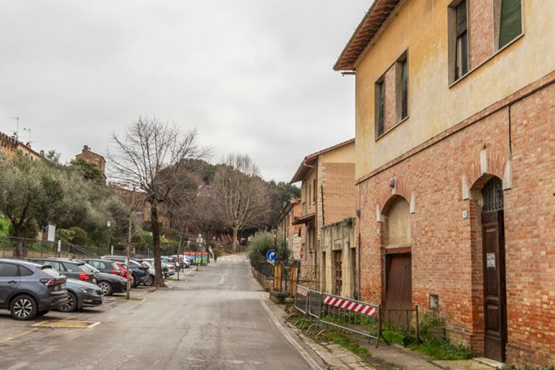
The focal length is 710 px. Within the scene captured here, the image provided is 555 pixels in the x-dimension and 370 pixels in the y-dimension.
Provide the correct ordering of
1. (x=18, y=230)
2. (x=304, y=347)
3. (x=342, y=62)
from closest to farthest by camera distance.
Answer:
(x=304, y=347)
(x=342, y=62)
(x=18, y=230)

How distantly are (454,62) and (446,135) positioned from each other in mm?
1502

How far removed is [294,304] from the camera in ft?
81.4

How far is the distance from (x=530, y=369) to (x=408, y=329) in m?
5.81

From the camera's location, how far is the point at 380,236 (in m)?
19.8

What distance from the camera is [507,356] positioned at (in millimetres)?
11428

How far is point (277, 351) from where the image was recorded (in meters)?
14.1

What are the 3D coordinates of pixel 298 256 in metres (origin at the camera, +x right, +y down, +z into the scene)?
(1.51, 5.39, 54.28)

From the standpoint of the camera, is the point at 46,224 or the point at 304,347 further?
the point at 46,224

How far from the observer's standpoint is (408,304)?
17.6 m

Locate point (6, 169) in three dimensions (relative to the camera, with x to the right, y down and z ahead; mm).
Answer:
(-15421, -920, 39554)

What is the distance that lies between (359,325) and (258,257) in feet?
124

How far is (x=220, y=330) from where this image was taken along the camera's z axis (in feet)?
57.9

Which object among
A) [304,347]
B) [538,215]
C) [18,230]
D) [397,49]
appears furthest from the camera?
[18,230]

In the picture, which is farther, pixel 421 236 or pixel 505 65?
pixel 421 236

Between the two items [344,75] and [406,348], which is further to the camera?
[344,75]

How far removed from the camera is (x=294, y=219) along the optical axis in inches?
2162

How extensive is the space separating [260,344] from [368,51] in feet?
35.6

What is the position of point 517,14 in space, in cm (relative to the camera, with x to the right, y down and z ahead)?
(391, -281, 1173)

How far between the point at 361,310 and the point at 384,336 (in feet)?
2.82

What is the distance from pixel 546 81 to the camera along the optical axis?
10.3 meters

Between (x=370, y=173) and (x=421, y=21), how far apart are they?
6041mm

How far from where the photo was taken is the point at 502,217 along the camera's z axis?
12.2 meters
